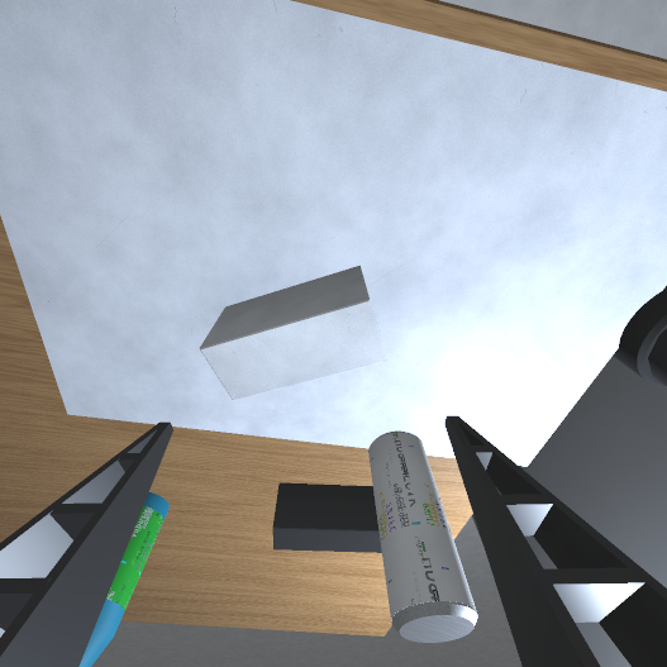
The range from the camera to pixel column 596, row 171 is 7 in.
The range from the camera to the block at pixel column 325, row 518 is 12 in.
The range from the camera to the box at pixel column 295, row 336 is 7 in.
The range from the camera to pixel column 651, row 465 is 18 in.
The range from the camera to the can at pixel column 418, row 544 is 8 in.
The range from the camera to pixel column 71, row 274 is 8 in.
